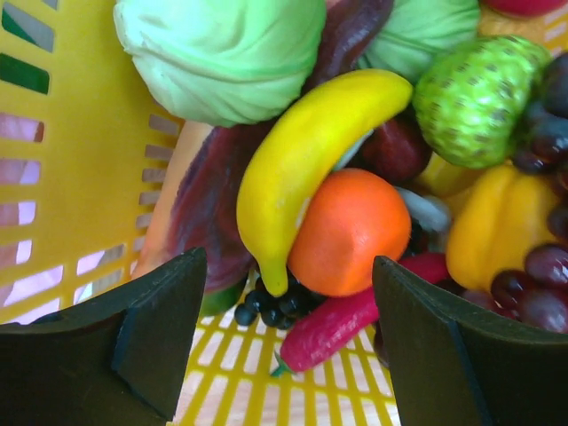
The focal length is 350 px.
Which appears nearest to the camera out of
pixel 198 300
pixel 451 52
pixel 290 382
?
pixel 198 300

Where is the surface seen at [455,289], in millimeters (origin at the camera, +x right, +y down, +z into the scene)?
(100, 44, 208)

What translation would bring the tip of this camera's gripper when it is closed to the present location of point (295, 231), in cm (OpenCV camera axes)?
(0.4, -1.1, 2.5)

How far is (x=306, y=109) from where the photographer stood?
0.165 meters

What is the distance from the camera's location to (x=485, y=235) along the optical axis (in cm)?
18.8

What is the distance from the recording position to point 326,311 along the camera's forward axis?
216 mm

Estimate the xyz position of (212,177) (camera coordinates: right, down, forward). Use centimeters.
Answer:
(-4.5, -2.3, 20.4)

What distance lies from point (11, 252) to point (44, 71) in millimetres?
69

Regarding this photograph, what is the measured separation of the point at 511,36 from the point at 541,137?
0.202 feet

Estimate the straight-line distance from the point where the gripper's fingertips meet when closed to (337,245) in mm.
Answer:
40

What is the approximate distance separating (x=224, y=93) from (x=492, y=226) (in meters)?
0.155

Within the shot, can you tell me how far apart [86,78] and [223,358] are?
179mm

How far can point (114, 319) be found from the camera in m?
0.074

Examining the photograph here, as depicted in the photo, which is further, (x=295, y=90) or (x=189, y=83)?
(x=295, y=90)

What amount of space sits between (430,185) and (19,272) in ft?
0.819

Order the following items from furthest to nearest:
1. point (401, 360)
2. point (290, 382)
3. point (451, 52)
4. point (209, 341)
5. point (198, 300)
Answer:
point (209, 341) → point (290, 382) → point (451, 52) → point (198, 300) → point (401, 360)

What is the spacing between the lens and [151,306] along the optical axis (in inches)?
3.64

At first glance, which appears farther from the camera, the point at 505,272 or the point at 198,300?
the point at 505,272

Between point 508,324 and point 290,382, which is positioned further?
point 290,382

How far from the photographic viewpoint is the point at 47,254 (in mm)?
146

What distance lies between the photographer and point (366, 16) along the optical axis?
201mm

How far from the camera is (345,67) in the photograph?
20.8 cm

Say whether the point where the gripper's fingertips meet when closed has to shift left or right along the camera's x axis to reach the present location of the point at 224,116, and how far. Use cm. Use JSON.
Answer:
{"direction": "left", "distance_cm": 3.0}

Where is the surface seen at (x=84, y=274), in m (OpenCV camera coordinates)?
(-0.102, 0.029, 0.171)

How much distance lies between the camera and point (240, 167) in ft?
0.673

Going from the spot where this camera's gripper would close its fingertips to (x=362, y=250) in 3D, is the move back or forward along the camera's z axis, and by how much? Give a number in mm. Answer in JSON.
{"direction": "forward", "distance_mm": 29}

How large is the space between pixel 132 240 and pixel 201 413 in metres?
0.106
